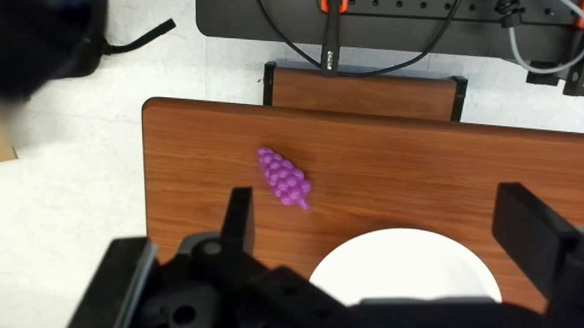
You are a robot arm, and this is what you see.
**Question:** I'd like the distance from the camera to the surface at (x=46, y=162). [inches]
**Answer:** Around 59.2in.

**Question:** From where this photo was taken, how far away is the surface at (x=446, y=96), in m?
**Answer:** Around 1.161m.

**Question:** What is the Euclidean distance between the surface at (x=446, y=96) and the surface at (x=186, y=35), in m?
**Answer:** They're about 0.754m apart.

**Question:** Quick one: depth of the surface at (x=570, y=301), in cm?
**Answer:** Estimated at 8.8cm.

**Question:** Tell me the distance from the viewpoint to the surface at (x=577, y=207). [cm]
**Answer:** The depth is 49.4cm.

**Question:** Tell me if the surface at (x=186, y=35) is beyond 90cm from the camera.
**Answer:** yep

